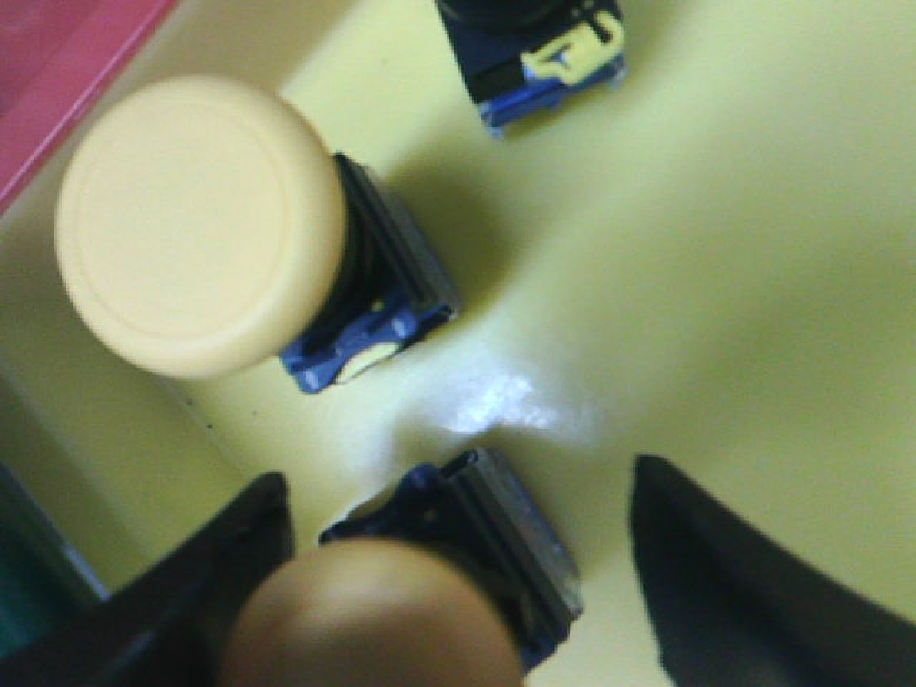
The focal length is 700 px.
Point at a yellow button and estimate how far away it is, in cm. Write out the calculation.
Pixel: (202, 211)
Edges: (200, 76), (200, 377)
Span in pixels = 377 − 76 = 301 px
Actual span ≈ 3.8 cm
Distance = focal length × actual span ÷ span in pixels = 700 × 3.8 ÷ 301 = 8.8 cm
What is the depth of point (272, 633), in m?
0.080
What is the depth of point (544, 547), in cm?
13.5
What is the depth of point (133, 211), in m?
0.089
